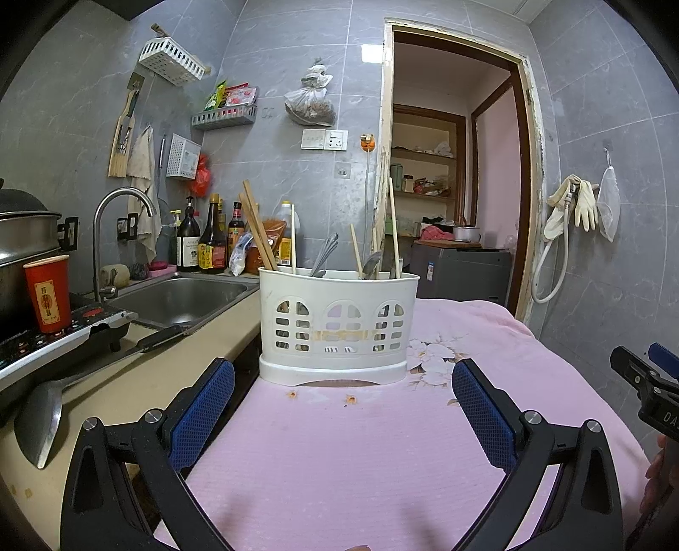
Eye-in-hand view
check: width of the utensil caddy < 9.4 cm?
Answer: no
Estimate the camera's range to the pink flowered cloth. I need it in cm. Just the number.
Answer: 18
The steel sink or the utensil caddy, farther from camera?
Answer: steel sink
